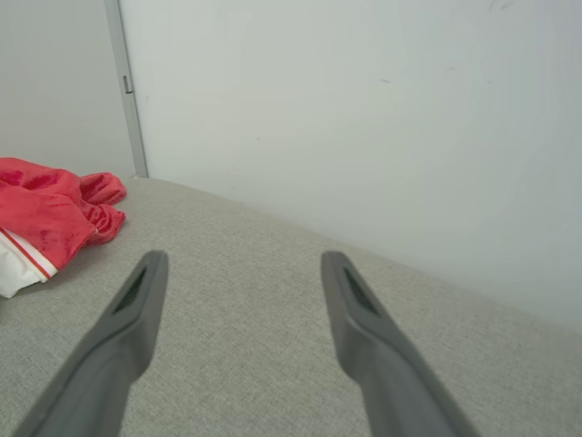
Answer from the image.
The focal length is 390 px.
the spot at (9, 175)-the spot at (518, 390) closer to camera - The spot at (518, 390)
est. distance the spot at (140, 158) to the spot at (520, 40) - 734 millimetres
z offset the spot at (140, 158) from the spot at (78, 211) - 505 millimetres
